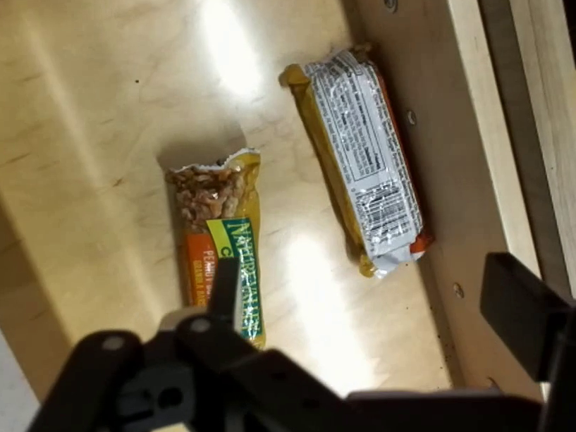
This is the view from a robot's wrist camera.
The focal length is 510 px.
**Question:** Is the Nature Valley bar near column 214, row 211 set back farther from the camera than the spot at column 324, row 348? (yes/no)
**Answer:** No

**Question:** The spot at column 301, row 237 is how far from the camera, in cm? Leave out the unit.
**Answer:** 30.1

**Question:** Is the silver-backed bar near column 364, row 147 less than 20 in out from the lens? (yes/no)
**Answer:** Yes

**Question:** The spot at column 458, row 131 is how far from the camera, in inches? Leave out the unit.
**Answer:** 9.0

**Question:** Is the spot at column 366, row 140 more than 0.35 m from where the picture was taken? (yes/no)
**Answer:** No

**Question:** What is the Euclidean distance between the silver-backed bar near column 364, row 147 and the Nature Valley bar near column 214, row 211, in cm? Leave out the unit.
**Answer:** 8.5

